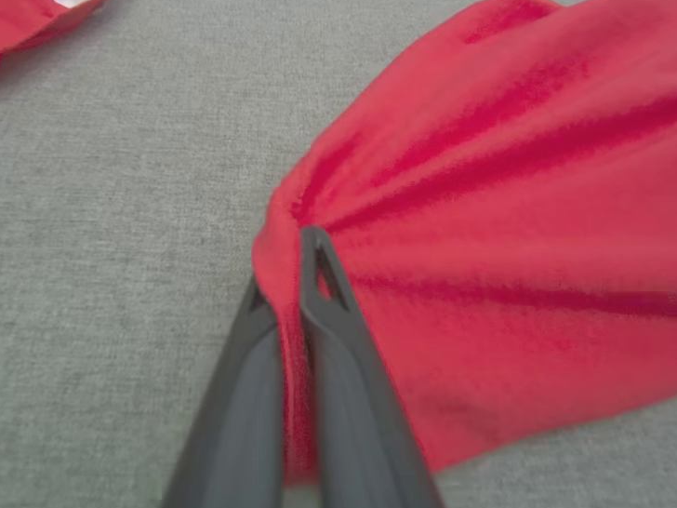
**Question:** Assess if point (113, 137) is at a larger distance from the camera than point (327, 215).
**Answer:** Yes.

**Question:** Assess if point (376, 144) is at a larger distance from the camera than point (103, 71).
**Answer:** No.

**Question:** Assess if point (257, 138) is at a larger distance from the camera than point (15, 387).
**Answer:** Yes.

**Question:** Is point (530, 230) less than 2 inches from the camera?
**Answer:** No.

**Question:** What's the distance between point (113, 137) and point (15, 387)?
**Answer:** Approx. 3.8 inches.

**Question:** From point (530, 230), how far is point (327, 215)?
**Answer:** Approx. 2.6 inches.

